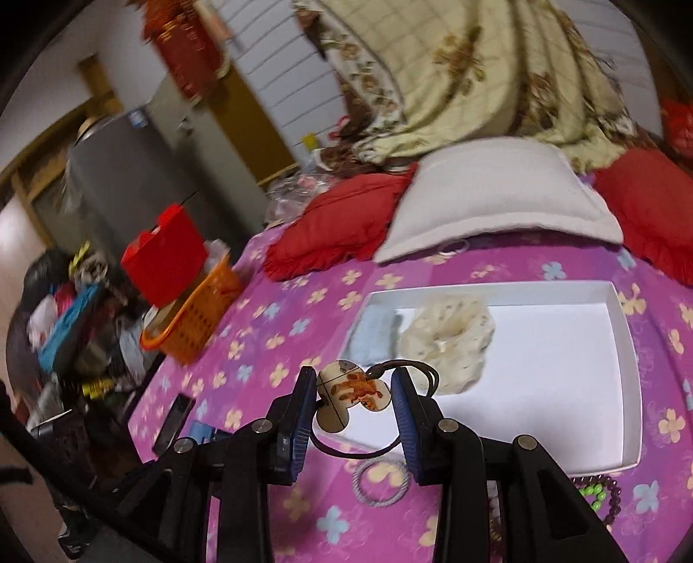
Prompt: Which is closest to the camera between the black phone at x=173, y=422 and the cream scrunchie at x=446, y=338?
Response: The cream scrunchie

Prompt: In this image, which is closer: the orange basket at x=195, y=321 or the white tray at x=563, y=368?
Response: The white tray

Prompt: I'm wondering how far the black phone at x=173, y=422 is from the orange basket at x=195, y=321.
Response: 24.0 cm

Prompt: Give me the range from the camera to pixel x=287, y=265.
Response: 61.5 cm

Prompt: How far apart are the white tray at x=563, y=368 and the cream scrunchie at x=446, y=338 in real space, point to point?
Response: 13.8 cm

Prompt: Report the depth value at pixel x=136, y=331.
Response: 100.7 cm

